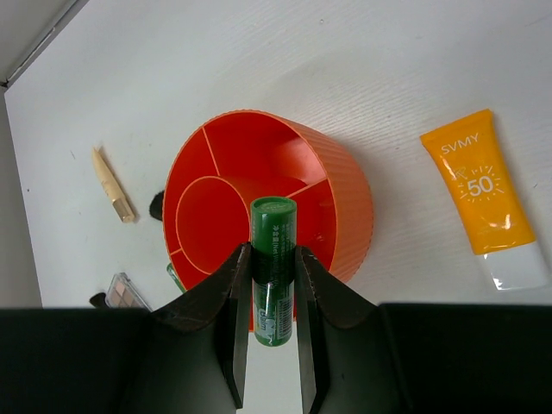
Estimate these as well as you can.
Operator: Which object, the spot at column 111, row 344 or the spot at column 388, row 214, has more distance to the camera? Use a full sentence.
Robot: Between the spot at column 111, row 344 and the spot at column 388, row 214, the more distant from the lens is the spot at column 388, row 214.
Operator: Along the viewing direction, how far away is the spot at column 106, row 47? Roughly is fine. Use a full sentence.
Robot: The camera is separated from the spot at column 106, row 47 by 46 cm.
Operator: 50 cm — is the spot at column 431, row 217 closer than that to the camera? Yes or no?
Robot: yes
